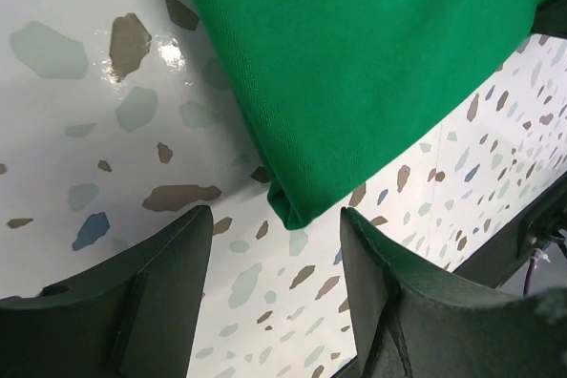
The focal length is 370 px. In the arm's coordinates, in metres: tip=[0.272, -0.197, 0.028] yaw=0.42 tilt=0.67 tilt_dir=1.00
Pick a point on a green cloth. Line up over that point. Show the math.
Green cloth: pixel (353, 29)
Where the gripper would land: (248, 187)
Offset right in the image: about 0.038 m
Offset up in the image: about 0.066 m
Image right, in the arm's axes = (cos(yaw), sin(yaw)) = (cos(0.42), sin(0.42)) = (0.913, 0.408)
Image up, in the arm's axes = (-sin(yaw), cos(yaw)) = (-0.408, 0.913)
Move = offset right * image right + offset up * image up = 0.038 * (0.913, 0.408) + 0.066 * (-0.408, 0.913) = (0.008, 0.076) m
New position = tip + move = (0.272, -0.197) + (0.008, 0.076) = (0.280, -0.121) m
Distance to move = sqrt(0.008^2 + 0.076^2) = 0.076 m
Lined up before the move (within 0.02 m)? 0.076 >= 0.02, so no
